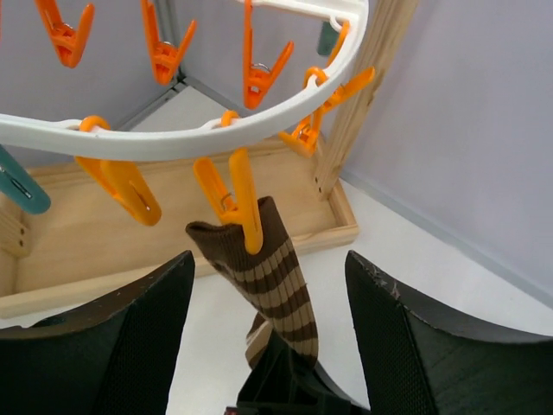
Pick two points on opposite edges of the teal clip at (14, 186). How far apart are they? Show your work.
Actual size ≈ 1.5 cm
Opposite edges: (6, 194), (27, 174)
Size in pixels = √((27 - 6)² + (194 - 174)²) = 29 px
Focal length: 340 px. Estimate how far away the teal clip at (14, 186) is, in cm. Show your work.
Distance = focal length × actual size / size in pixels = 340 × 1.5 / 29 = 17.6 cm
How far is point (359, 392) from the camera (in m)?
0.499
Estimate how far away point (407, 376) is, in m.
0.080
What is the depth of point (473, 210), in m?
0.590
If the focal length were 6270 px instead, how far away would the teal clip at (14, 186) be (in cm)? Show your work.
Distance = focal length × actual size / size in pixels = 6270 × 1.5 / 29 = 324.3 cm
